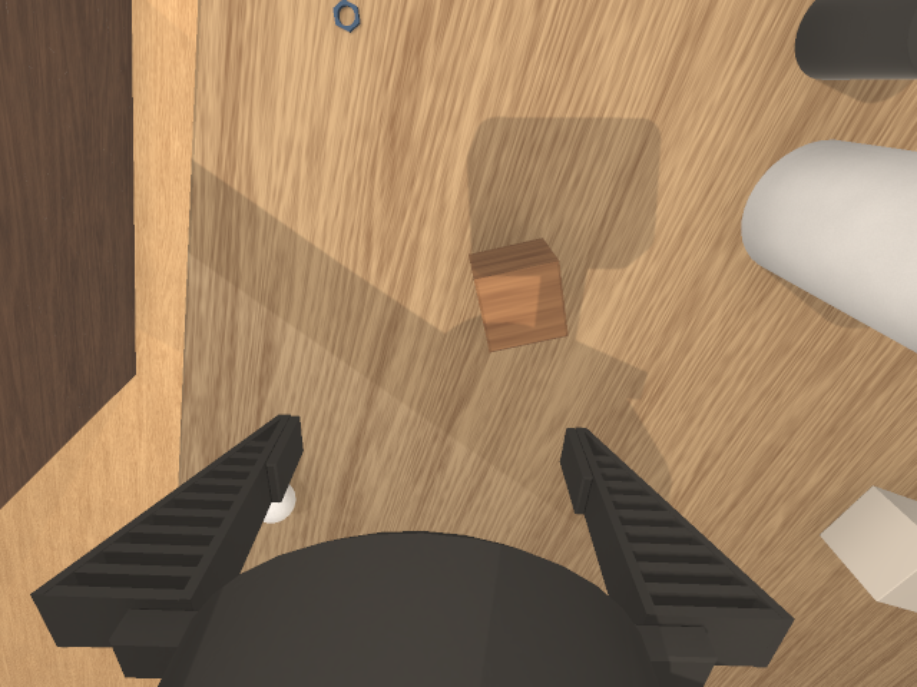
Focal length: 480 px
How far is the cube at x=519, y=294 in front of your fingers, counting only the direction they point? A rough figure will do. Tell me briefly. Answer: Estimated 10 cm.
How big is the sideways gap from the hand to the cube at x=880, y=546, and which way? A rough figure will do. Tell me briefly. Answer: Around 29 cm to the right.
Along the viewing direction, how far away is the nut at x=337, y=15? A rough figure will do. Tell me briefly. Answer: 19 cm from the camera.
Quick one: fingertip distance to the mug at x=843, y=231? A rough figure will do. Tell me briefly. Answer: 18 cm from the fingertips.
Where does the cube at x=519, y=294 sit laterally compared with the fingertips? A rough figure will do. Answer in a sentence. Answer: My estimate is 3 cm to the right.
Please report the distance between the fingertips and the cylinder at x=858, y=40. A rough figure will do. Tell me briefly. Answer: Around 21 cm to the cylinder at x=858, y=40.
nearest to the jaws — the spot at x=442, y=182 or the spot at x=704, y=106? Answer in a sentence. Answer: The spot at x=442, y=182, it's closer.
